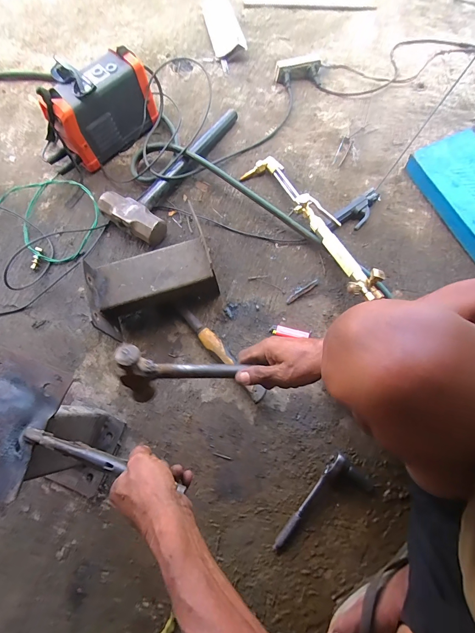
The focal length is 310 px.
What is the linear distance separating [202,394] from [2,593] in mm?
471

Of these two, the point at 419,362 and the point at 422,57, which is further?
the point at 422,57

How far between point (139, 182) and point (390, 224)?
602 mm

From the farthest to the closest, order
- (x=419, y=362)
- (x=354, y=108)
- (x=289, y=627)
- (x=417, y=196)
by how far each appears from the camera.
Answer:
(x=354, y=108) → (x=417, y=196) → (x=289, y=627) → (x=419, y=362)

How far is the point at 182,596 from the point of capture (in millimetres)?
261

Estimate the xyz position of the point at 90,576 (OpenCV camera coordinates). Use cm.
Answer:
(-25.2, 44.8, 54.1)

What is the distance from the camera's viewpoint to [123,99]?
70.1 centimetres

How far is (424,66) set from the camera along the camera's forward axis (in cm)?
85.2

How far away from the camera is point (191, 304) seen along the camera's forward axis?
26.48 inches

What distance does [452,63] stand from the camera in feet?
2.869

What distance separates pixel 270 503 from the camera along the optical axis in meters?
0.556

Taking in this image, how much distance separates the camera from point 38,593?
0.538m

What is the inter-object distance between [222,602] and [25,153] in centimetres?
101.7

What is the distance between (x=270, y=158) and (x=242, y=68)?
1.273 ft

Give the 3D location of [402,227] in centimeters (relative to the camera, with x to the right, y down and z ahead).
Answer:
(37.1, -20.1, 69.1)

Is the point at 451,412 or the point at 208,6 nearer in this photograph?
the point at 451,412

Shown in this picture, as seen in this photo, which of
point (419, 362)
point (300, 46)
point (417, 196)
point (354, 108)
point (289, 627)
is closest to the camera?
point (419, 362)

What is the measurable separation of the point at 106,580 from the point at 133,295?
0.493 metres

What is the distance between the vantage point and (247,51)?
0.888m

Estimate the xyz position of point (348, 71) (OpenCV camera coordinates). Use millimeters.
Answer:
(307, -680, 847)

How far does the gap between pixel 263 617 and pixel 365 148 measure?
97.9 cm

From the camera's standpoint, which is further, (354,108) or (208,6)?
(208,6)

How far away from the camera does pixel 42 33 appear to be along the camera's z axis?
3.008 feet
